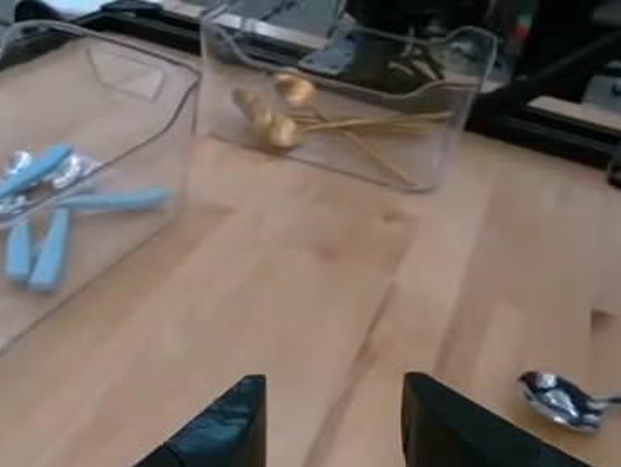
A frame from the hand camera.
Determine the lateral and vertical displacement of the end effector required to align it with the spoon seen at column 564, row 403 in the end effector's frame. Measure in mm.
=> 164 right, 112 down
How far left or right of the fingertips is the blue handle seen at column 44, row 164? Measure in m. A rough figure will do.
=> 0.20 left
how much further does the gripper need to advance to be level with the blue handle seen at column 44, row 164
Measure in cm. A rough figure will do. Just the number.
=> 36
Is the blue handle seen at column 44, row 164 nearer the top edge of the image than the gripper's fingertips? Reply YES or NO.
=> YES
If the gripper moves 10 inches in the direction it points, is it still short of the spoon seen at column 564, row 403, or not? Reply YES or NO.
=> NO
